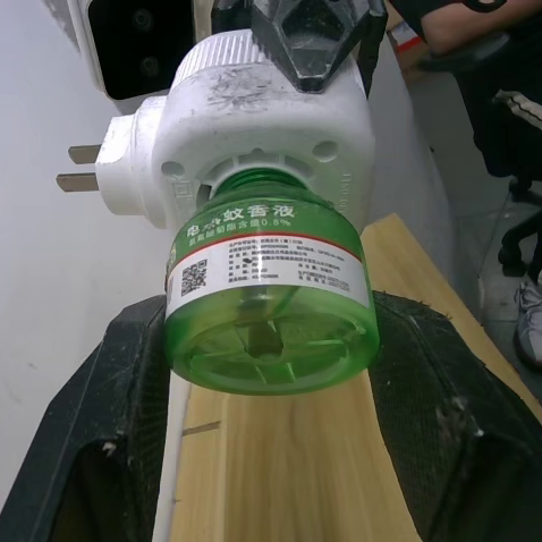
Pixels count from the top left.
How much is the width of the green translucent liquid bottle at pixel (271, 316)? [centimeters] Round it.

4 centimeters

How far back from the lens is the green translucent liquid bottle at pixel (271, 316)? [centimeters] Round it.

7 centimeters

